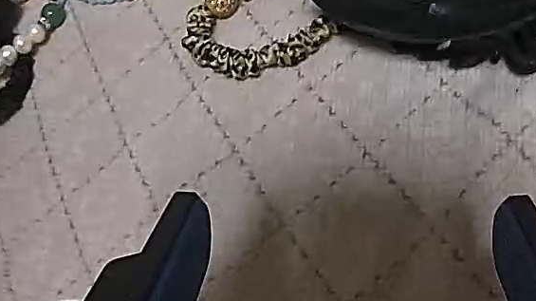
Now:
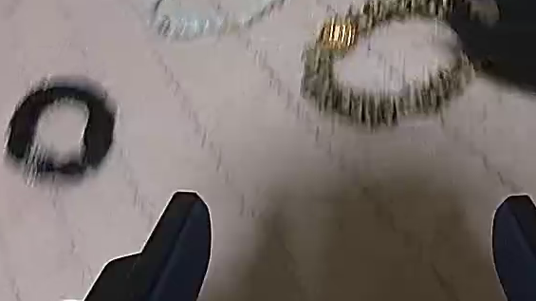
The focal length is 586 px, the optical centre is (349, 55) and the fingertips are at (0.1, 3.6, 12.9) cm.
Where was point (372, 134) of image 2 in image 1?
[236, 84]
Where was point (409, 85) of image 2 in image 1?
[273, 42]
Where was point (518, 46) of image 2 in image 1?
[363, 5]
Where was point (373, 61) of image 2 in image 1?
[248, 24]
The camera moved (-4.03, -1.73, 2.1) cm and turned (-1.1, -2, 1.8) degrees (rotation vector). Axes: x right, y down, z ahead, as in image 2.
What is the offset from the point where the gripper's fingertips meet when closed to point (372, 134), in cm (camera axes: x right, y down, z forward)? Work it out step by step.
Match in image 1: (236, 84)
Lens distortion: small
Without the rotation = (236, 84) rotated by (1.1, 2, -1.8) degrees = (258, 76)
Shift in x = 258 − 372 = -114 px
Pixels from centre = 258 − 349 = -91 px
Depth = (focal length × move right − pixels from centre × move ahead) / shift = (586 × (-4.03) − (-91) × 2.1) / (-114) = (-2361.58 − (-191.1)) / (-114) = -2170.48 / (-114) = 19.0 cm
Right of the camera = (x − centre x) × depth / focal length = (372 − 349) × 19.0 / 586 = 0.7 cm
Down from the camera = (y − centre y) × depth / focal length = (134 − 55) × 19.0 / 586 = 2.6 cm
From the fingertips = (right, down, depth) − fingertips = (0.7, 2.6, 19.0) − (0.1, 3.6, 12.9) = (0.6, -1.0, 6.1) cm
Between the fingers? no
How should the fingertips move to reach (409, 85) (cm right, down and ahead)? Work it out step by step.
Match in image 1: (273, 42)
Lens distortion: small
Without the rotation = (273, 42) rotated by (1.1, 2, -1.8) degrees = (293, 33)
Shift in x = 293 − 409 = -116 px
Pixels from centre = 293 − 349 = -56 px
Depth = (focal length × move right − pixels from centre × move ahead) / shift = (586 × (-4.03) − (-56) × 2.1) / (-116) = (-2361.58 − (-117.6)) / (-116) = -2243.98 / (-116) = 19.3 cm
Right of the camera = (x − centre x) × depth / focal length = (409 − 349) × 19.3 / 586 = 2.0 cm
Down from the camera = (y − centre y) × depth / focal length = (85 − 55) × 19.3 / 586 = 1.0 cm
From the fingertips = (right, down, depth) − fingertips = (2.0, 1.0, 19.3) − (0.1, 3.6, 12.9) = (1.9, -2.6, 6.4) cm
Between the fingers? no
